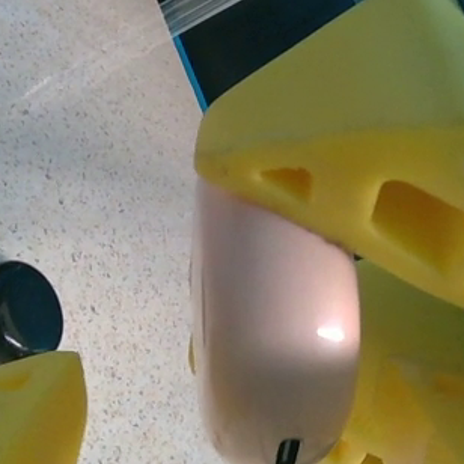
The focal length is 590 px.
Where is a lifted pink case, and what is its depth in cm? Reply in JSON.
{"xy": [274, 335], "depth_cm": 6.8}
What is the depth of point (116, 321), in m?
0.355
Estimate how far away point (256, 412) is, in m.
0.070
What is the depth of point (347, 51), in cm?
6.9
